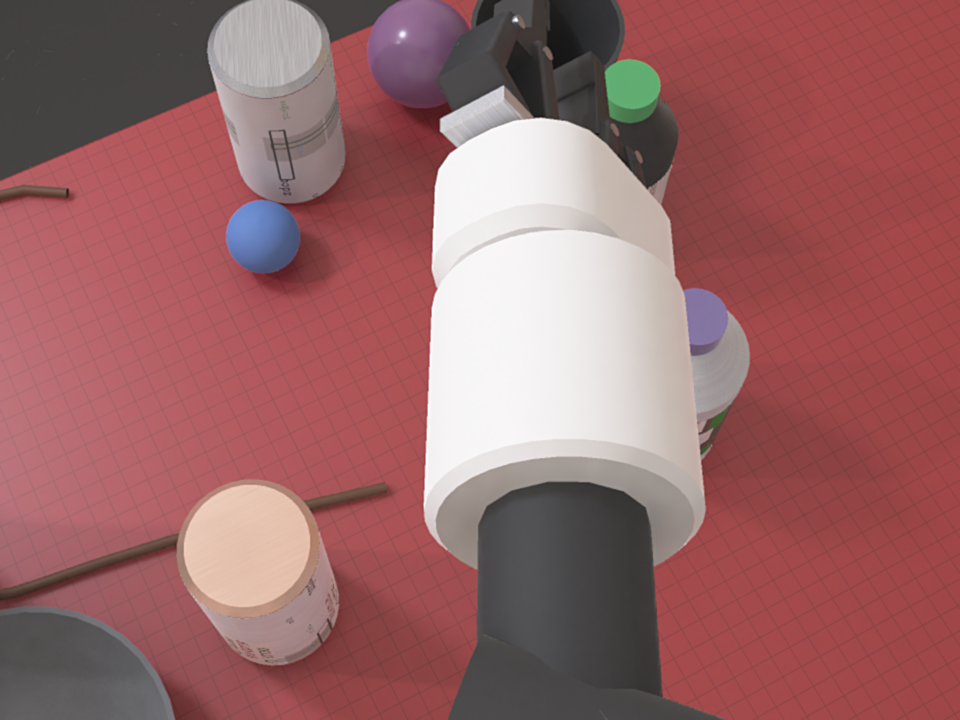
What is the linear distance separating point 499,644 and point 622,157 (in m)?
0.200

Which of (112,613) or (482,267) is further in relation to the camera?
(112,613)

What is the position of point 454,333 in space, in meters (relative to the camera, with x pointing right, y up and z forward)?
(-0.007, 0.007, 0.362)

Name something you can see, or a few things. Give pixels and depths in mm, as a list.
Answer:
- can [279,98]: 743 mm

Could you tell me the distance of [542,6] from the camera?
444 millimetres

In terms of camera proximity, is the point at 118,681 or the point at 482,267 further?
the point at 118,681

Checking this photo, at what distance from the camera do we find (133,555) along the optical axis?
75.7 centimetres

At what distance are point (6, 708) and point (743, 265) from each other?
1.587ft

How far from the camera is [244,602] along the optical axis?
24.82 inches

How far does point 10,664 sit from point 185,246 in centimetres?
26.2

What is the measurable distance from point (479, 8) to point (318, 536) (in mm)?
322

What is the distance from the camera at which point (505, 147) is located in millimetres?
382

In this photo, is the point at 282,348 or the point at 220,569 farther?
the point at 282,348

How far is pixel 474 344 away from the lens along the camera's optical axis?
35.3 cm

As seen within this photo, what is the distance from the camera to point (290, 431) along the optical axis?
79.2 cm

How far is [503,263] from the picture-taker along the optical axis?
36.3cm

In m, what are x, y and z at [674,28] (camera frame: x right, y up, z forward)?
(0.126, 0.216, 0.905)

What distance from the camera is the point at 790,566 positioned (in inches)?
30.16
